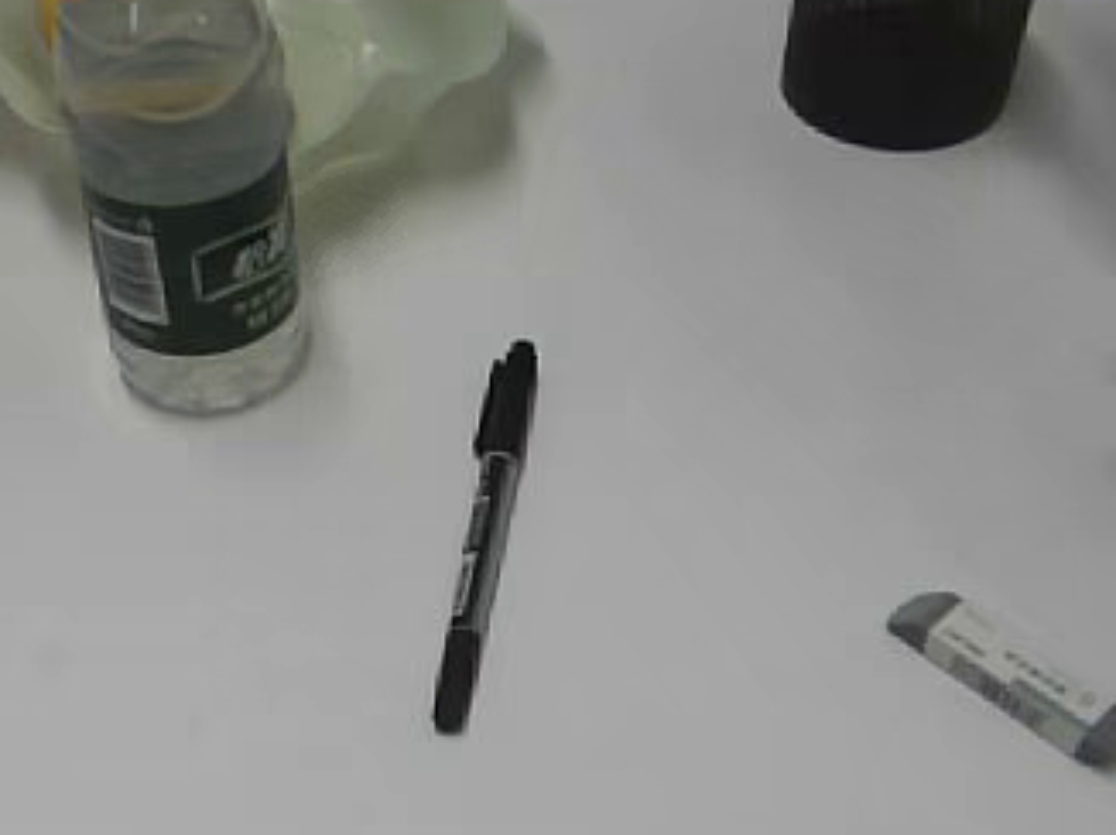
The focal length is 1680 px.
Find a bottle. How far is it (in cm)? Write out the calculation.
Location: (159, 35)
Edges: (74, 142), (284, 97)
Span in pixels = √((284 - 74)² + (142 - 97)²) = 215 px
Real span ≈ 5.7 cm
Depth = focal length · real span / span in pixels = 1680 · 5.7 / 215 = 44.5 cm
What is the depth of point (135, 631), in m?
0.45
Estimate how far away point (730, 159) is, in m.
0.57
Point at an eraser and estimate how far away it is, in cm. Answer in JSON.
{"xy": [973, 645], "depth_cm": 42.3}
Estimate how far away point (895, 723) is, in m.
0.42
